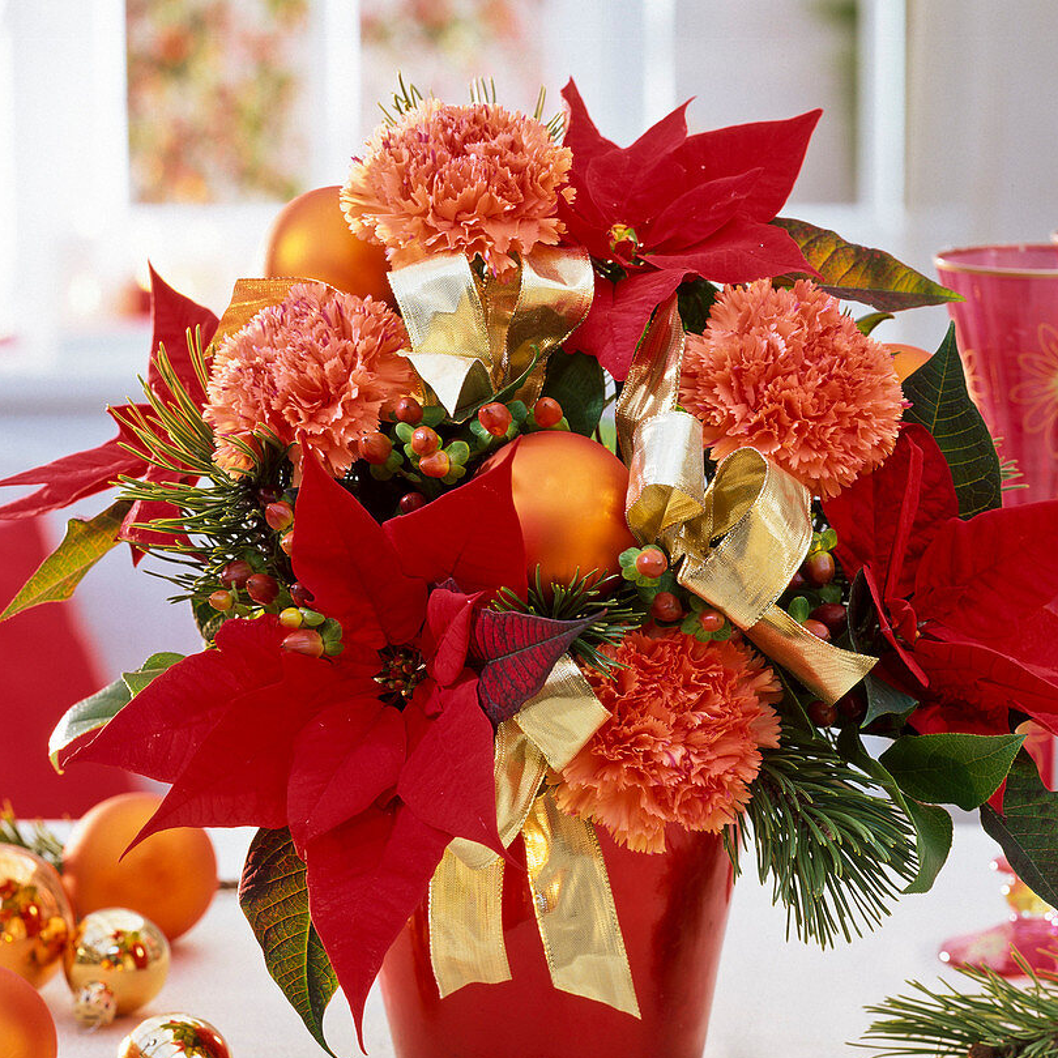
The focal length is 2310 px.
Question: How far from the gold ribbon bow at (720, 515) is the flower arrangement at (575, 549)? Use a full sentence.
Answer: Taking depth into account, the flower arrangement at (575, 549) and the gold ribbon bow at (720, 515) are 4.4 centimetres apart.

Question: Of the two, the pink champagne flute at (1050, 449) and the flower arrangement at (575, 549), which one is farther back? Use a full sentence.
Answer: In terms of distance to the camera, between the pink champagne flute at (1050, 449) and the flower arrangement at (575, 549) the larger belongs to the pink champagne flute.

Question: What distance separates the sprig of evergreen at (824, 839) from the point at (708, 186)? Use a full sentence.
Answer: distance from the sprig of evergreen at (824, 839) to the point at (708, 186) is roughly 20.1 centimetres

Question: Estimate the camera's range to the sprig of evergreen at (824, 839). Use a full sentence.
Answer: Looking through the camera, the sprig of evergreen at (824, 839) is about 66.3 centimetres away.

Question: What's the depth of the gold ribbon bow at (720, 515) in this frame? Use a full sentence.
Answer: In camera coordinates, the gold ribbon bow at (720, 515) has a depth of 65.6 centimetres.

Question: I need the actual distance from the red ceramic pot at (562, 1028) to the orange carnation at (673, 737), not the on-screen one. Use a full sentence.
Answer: The distance from the red ceramic pot at (562, 1028) to the orange carnation at (673, 737) is 12.1 centimetres.

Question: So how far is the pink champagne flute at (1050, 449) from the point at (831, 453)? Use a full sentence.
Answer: The pink champagne flute at (1050, 449) and the point at (831, 453) sit about 22.2 centimetres from each other.

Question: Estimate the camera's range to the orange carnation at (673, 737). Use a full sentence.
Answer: The orange carnation at (673, 737) has a depth from the camera of 63.9 centimetres.

